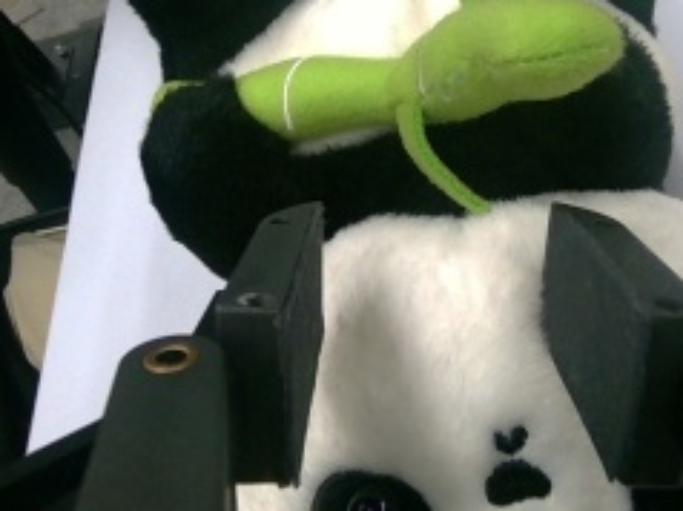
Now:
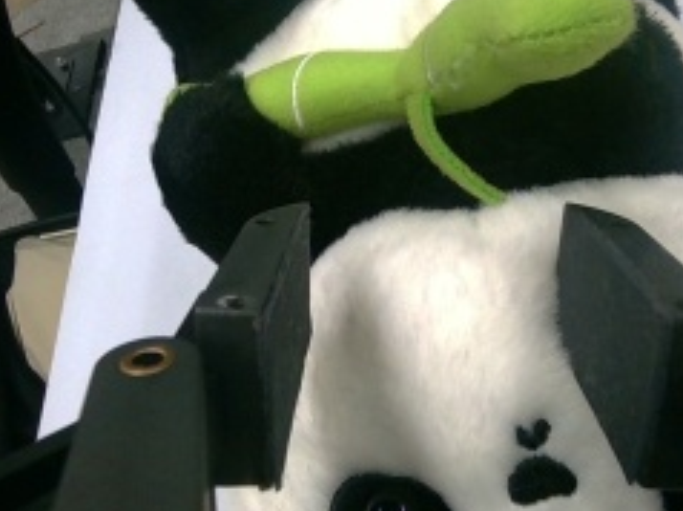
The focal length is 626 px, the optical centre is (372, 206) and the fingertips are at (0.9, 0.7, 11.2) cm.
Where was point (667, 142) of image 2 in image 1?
[643, 158]
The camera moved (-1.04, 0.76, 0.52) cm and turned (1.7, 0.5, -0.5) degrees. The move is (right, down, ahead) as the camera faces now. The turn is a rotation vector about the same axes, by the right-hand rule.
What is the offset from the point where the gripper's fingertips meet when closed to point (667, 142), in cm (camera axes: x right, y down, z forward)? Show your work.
Match in image 1: (643, 158)
Lens distortion: small
Without the rotation = (643, 158) rotated by (-1.7, -0.5, 0.5) degrees = (636, 179)
Disparity in y = 179 - 142 = 37 px
Pixels from centre = 179 - 206 = -27 px
Depth = (focal length · move down - pixels from centre · move ahead) / disparity = (626 · 0.76 - (-27) · 0.52) / 37 = (475.76 - (-14.04)) / 37 = 489.8 / 37 = 13.2 cm
Right of the camera = (x - centre x) · depth / focal length = (667 - 372) · 13.2 / 626 = 6.2 cm
Down from the camera = (y - centre y) · depth / focal length = (142 - 206) · 13.2 / 626 = -1.3 cm
From the fingertips = (right, down, depth) - fingertips = (6.2, -1.3, 13.2) - (0.9, 0.7, 11.2) = (5.3, -2.0, 2.0) cm
Between the fingers? no
